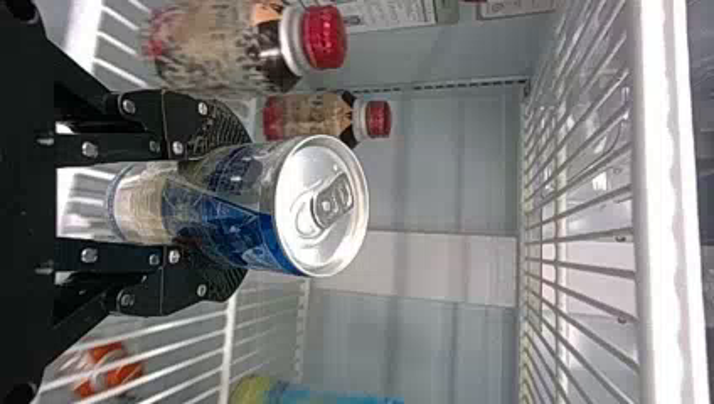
Would the can @ (236,206) be more than 64 mm from the camera in this shot?

yes

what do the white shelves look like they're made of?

They look like white-coated metal wire.

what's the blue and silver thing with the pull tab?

It's a drink can.

what is distance of the spot at (369,231) to the camera
Answer in a sentence.

In this image, the depth of the spot at (369,231) is roughly 497 mm.

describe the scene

A black gripper is holding a drink inside what looks like a fridge or display cooler with white wire shelves. The view is turned sideways, and a couple of red-capped bottles are nearby. Other items are partly visible toward the bottom of the image.

